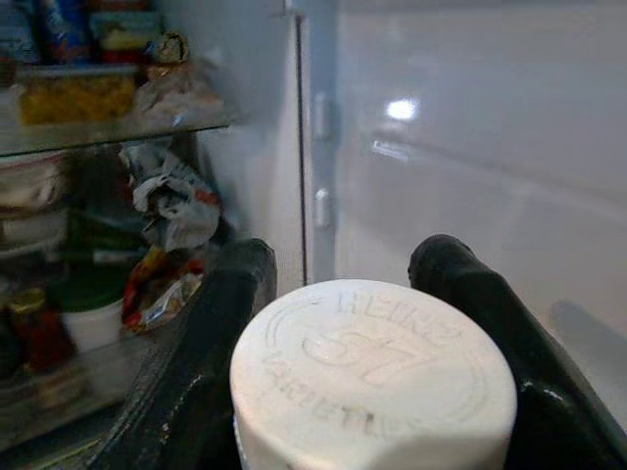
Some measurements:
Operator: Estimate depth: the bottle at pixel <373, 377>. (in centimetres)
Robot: approximately 5.5 cm
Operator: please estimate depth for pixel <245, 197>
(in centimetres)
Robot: approximately 51.7 cm
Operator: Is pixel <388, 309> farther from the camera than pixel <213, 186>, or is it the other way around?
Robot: pixel <213, 186>
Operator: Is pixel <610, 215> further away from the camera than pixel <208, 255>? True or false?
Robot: false
